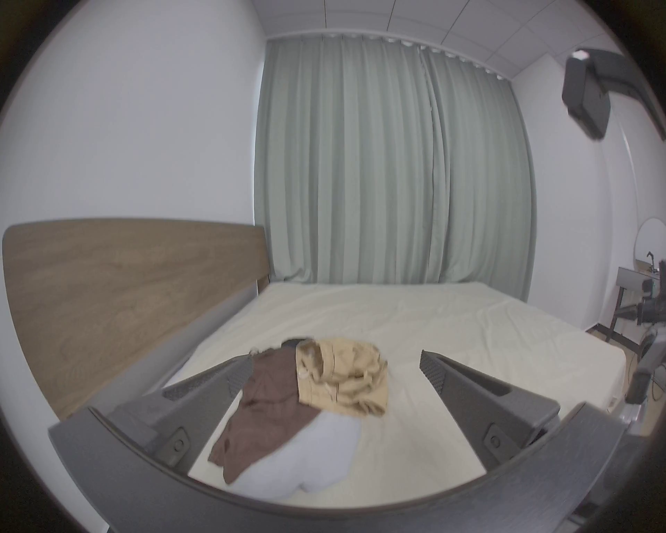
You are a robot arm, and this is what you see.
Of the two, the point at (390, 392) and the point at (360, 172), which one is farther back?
point at (360, 172)
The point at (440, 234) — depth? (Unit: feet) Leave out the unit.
4.5
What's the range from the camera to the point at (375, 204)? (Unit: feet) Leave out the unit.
4.5
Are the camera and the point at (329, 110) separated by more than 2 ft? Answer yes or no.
yes
